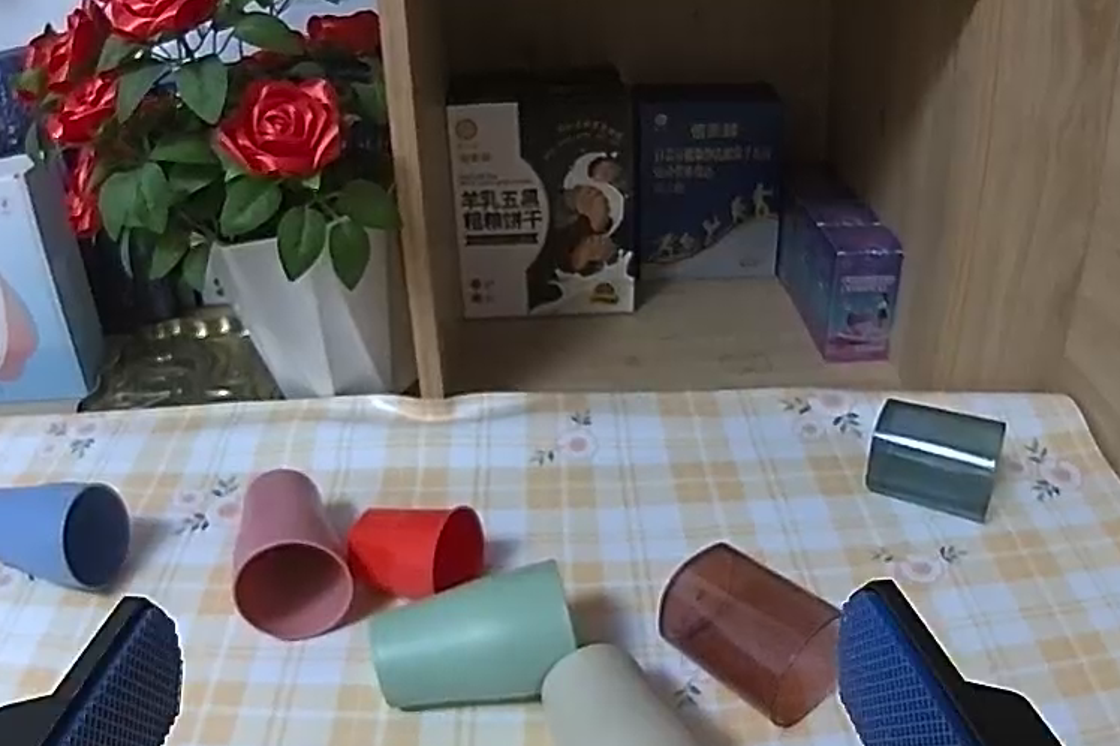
quick check: the green cup at pixel (485,640) or the pink cup at pixel (294,586) closer to cam?
=> Of the green cup at pixel (485,640) and the pink cup at pixel (294,586), the lower depth value goes to the green cup.
Not the pixel distance, the real one: how far is the flowerpot at pixel (319,336) from the pink cup at pixel (294,586)?
=> The direct distance between the flowerpot at pixel (319,336) and the pink cup at pixel (294,586) works out to 23.3 cm.
How long is the green cup at pixel (485,640) at its longest point?
=> The true length of the green cup at pixel (485,640), not its pixel size, is 10.6 cm.
What is the depth value of the flowerpot at pixel (319,336)?
=> From where the picture was taken, the flowerpot at pixel (319,336) is about 73.2 cm away.
